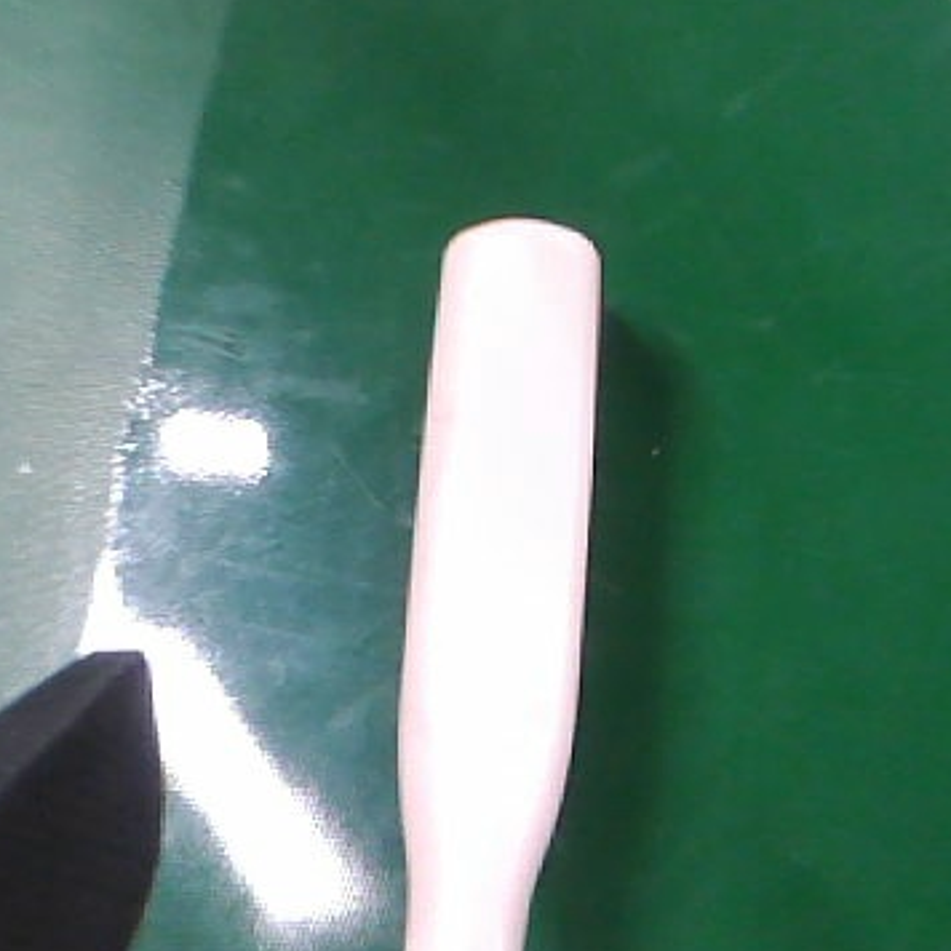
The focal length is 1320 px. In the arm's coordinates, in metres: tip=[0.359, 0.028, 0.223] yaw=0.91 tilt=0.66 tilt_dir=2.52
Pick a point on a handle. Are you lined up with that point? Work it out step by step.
Handle: pixel (511, 412)
Going straight down, the gripper lands at: (611, 786)
Error right in the picture ≈ -0.024 m
Error up in the picture ≈ 0.079 m
Picture right, in the arm's axes = (cos(yaw), sin(yaw)) = (cos(0.91), sin(0.91)) = (0.614, 0.790)
Picture up, in the arm's axes = (-sin(yaw), cos(yaw)) = (-0.790, 0.614)
Move = error right × picture right + error up × picture up = -0.024 × (0.614, 0.790) + 0.079 × (-0.790, 0.614) = (-0.077, 0.030) m
New position = tip + move = (0.359, 0.028) + (-0.077, 0.030) = (0.282, 0.058) m
Distance to move = √((-0.077)² + 0.030²) = 0.083 m
Lined up (within 0.02 m)? 0.083 ≥ 0.02, so no
